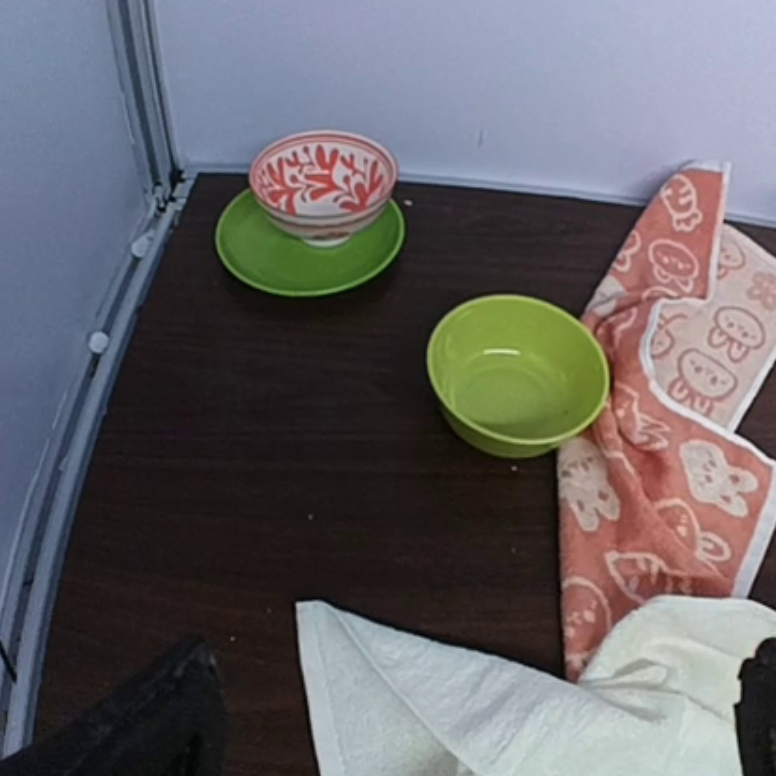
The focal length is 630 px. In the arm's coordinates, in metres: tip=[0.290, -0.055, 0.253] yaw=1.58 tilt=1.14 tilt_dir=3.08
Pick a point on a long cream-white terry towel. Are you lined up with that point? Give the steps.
Long cream-white terry towel: pixel (411, 711)
Where the gripper would land, going straight down: (415, 763)
Gap right in the picture ≈ -0.004 m
Gap up in the picture ≈ 0.026 m
Picture right, in the arm's axes = (cos(yaw), sin(yaw)) = (cos(1.58), sin(1.58)) = (-0.009, 1.000)
Picture up, in the arm's axes = (-sin(yaw), cos(yaw)) = (-1.000, -0.009)
Move = gap right × picture right + gap up × picture up = -0.004 × (-0.009, 1.000) + 0.026 × (-1.000, -0.009) = (-0.026, -0.004) m
Goal = tip + move = (0.290, -0.055) + (-0.026, -0.004) = (0.264, -0.059) m
Distance to move = √((-0.026)² + (-0.004)²) = 0.026 m
Lined up (within 0.02 m)? 0.026 ≥ 0.02, so no
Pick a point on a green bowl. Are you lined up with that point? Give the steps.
Green bowl: pixel (520, 373)
Where the gripper would land, going straight down: (415, 763)
Gap right in the picture ≈ 0.057 m
Gap up in the picture ≈ 0.246 m
Picture right, in the arm's axes = (cos(yaw), sin(yaw)) = (cos(1.58), sin(1.58)) = (-0.009, 1.000)
Picture up, in the arm's axes = (-sin(yaw), cos(yaw)) = (-1.000, -0.009)
Move = gap right × picture right + gap up × picture up = 0.057 × (-0.009, 1.000) + 0.246 × (-1.000, -0.009) = (-0.247, 0.055) m
Goal = tip + move = (0.290, -0.055) + (-0.247, 0.055) = (0.043, 0.000) m
Distance to move = √((-0.247)² + 0.055²) = 0.253 m
Lined up (within 0.02 m)? 0.253 ≥ 0.02, so no
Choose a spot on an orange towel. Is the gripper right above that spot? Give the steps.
Orange towel: pixel (670, 510)
Where the gripper would land, going straight down: (415, 763)
Gap right in the picture ≈ 0.152 m
Gap up in the picture ≈ 0.152 m
Picture right, in the arm's axes = (cos(yaw), sin(yaw)) = (cos(1.58), sin(1.58)) = (-0.009, 1.000)
Picture up, in the arm's axes = (-sin(yaw), cos(yaw)) = (-1.000, -0.009)
Move = gap right × picture right + gap up × picture up = 0.152 × (-0.009, 1.000) + 0.152 × (-1.000, -0.009) = (-0.153, 0.151) m
Goal = tip + move = (0.290, -0.055) + (-0.153, 0.151) = (0.137, 0.096) m
Distance to move = √((-0.153)² + 0.151²) = 0.215 m
Lined up (within 0.02 m)? 0.215 ≥ 0.02, so no
